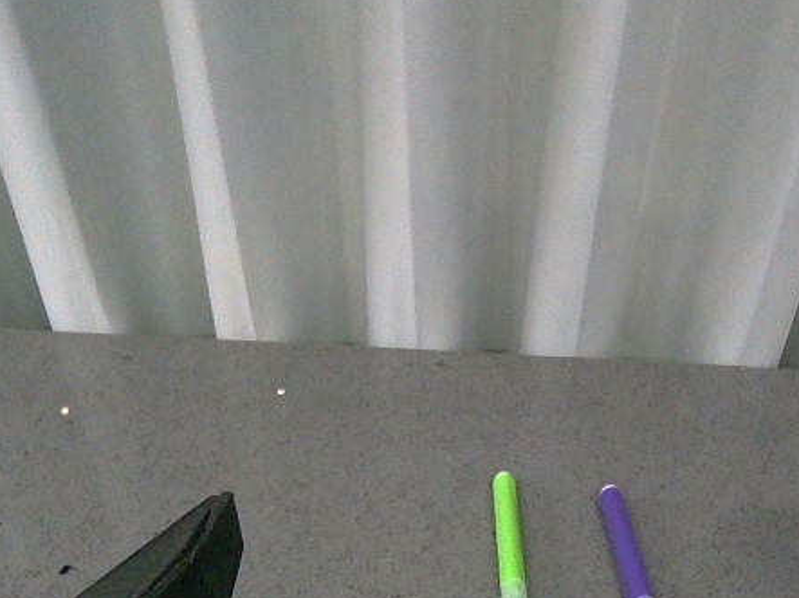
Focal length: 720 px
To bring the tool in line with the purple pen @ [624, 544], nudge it right.
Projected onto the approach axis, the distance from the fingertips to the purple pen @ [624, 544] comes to 0.26 m.
